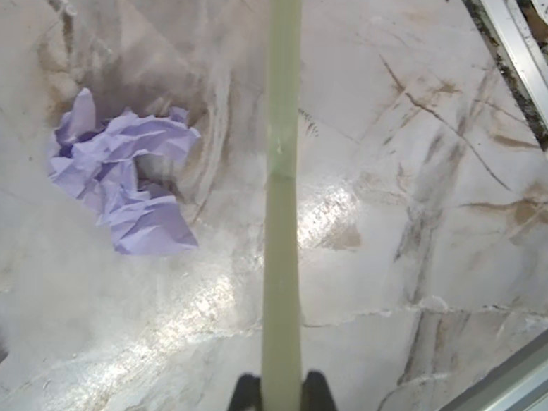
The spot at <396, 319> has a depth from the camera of 10.4 in.
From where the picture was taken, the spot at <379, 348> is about 10.6 in away.
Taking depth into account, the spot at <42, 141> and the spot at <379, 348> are 7.7 in apart.
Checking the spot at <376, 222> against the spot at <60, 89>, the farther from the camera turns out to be the spot at <376, 222>.
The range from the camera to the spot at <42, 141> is 8.3 in.
